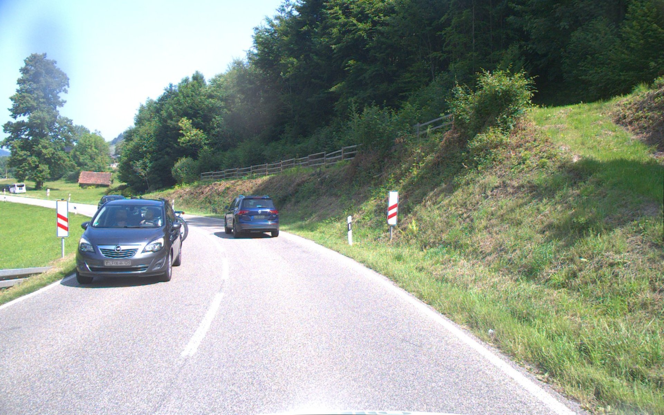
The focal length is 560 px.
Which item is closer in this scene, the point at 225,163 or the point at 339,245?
the point at 339,245

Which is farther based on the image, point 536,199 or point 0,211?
point 0,211

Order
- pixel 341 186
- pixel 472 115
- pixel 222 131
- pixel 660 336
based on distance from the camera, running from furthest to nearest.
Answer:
pixel 222 131, pixel 341 186, pixel 472 115, pixel 660 336

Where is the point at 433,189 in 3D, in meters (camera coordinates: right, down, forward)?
(3.11, -0.44, 17.98)

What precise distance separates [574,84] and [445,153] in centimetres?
1010

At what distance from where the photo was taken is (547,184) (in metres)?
10.7

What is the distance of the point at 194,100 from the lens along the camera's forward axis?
70211 millimetres

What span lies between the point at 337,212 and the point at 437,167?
813cm

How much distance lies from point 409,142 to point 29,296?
59.3 feet

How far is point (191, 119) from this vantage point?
71.0m

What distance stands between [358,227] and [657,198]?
554 inches

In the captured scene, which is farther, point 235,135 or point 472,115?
point 235,135

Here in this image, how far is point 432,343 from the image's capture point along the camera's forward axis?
6252 mm

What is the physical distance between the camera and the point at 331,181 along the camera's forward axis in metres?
31.2

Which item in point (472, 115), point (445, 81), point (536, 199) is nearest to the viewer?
point (536, 199)

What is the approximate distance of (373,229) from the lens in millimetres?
19970

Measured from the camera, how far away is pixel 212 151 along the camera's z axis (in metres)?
71.0

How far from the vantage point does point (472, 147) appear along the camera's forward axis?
53.9ft

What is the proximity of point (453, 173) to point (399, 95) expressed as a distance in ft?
80.7

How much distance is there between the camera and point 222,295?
9.51 meters

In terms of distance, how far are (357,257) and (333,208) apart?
41.2ft

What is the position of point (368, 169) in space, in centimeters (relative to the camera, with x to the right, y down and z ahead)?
(150, -160, 2725)

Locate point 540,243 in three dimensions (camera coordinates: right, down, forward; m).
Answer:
(3.18, 0.59, 8.73)
